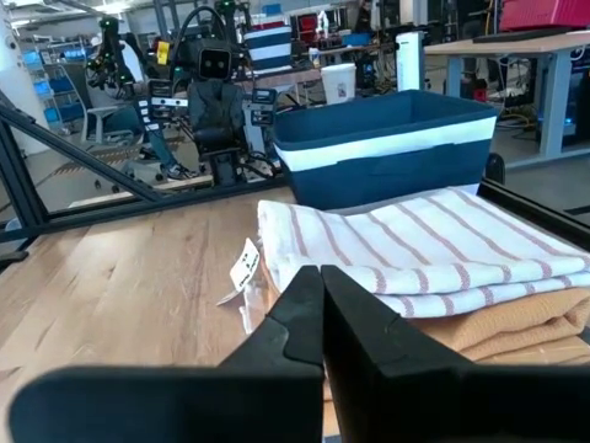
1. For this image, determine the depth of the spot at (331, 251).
Estimated at 14.2 inches.
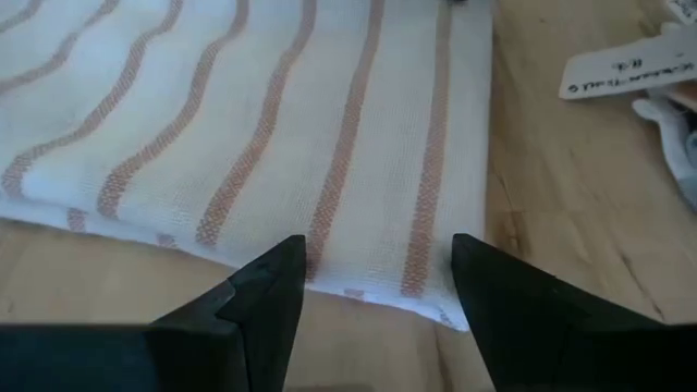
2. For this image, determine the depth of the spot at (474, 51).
Estimated at 6.1 inches.
